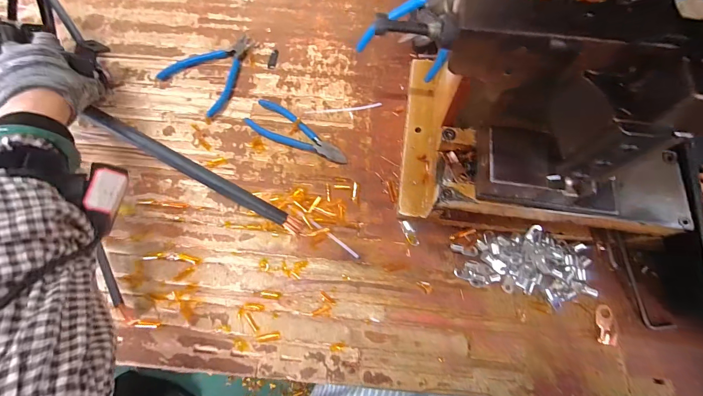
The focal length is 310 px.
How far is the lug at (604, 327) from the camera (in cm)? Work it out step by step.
Edges: (603, 304), (608, 345)
Physical span across the line of sight ≈ 4.6 cm
Span in pixels = √((608 - 603)² + (345 - 304)²) = 41 px
Distance = focal length × physical span / span in pixels = 310 × 4.6 / 41 = 34.8 cm
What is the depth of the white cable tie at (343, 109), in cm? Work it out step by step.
Edges: (304, 113), (382, 104)
Physical span across the line of sight ≈ 11.3 cm
Span in pixels = √((382 - 304)² + (113 - 104)²) = 79 px
Distance = focal length × physical span / span in pixels = 310 × 11.3 / 79 = 44.3 cm
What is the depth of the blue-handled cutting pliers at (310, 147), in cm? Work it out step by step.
Edges: (248, 118), (341, 164)
Physical span across the line of sight ≈ 14.4 cm
Span in pixels = √((341 - 248)² + (164 - 118)²) = 104 px
Distance = focal length × physical span / span in pixels = 310 × 14.4 / 104 = 42.9 cm
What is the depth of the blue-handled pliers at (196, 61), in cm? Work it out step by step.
Edges: (156, 78), (253, 44)
Physical span across the line of sight ≈ 15.6 cm
Span in pixels = √((253 - 156)² + (78 - 44)²) = 103 px
Distance = focal length × physical span / span in pixels = 310 × 15.6 / 103 = 47.0 cm
